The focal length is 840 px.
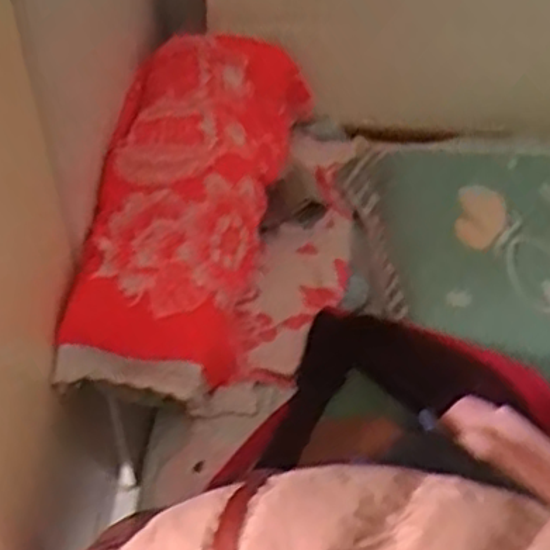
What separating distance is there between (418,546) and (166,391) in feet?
1.36

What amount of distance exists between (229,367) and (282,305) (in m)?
0.16

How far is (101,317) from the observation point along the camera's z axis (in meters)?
0.96

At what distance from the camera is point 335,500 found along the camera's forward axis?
68.2cm

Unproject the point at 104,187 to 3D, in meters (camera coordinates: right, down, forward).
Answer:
(-0.222, -0.114, 1.093)

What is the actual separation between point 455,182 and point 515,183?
0.08m

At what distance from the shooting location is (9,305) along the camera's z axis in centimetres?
117.6

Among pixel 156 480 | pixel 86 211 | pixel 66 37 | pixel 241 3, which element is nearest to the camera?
pixel 66 37

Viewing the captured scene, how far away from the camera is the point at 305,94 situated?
1.27 metres

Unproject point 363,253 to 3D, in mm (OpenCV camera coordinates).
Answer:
(123, -29, 1191)

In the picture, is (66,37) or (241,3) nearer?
(66,37)

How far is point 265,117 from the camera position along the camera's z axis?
1.23 meters

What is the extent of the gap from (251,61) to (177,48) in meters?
0.11

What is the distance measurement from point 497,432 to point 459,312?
0.24 meters

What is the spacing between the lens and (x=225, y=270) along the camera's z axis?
1041mm

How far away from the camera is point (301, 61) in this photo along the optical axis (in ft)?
4.46

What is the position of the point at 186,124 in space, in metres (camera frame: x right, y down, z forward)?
(-0.114, -0.192, 1.086)

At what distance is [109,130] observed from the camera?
3.514 feet

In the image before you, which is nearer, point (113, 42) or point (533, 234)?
point (113, 42)

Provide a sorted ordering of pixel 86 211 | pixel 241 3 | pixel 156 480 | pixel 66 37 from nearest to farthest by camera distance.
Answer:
pixel 66 37, pixel 156 480, pixel 86 211, pixel 241 3

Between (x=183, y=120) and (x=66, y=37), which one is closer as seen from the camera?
(x=66, y=37)

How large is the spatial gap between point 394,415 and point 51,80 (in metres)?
0.53

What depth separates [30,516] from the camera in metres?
1.36
